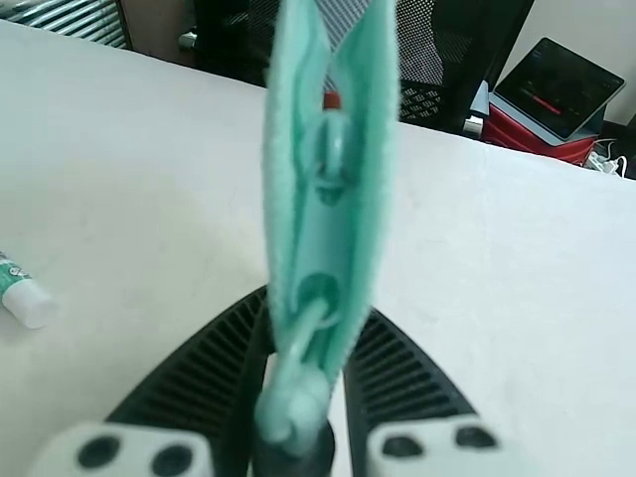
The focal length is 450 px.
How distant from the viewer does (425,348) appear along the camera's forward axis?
280 millimetres

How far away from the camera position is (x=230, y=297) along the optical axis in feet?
0.922

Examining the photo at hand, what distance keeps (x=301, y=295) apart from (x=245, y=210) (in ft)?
0.813

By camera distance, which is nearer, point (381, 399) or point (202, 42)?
point (381, 399)

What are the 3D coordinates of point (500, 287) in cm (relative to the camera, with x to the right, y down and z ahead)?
(12.5, 3.5, 32.6)

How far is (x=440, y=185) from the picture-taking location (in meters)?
0.398

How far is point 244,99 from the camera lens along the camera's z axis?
0.440m

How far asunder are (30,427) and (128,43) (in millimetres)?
1154

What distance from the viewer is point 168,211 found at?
12.72 inches

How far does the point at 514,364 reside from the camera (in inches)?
11.14

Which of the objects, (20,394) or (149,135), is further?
(149,135)

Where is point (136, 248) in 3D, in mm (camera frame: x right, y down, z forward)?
(-126, 7, 296)

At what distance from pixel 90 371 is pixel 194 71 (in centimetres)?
33.0

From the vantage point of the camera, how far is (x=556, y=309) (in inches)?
12.60

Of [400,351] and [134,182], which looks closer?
[400,351]

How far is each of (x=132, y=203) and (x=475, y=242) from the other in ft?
0.853

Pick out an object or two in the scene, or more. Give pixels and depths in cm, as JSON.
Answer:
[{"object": "small white-and-green tube", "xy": [20, 290], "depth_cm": 24.3}]

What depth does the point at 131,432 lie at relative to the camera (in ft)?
0.257
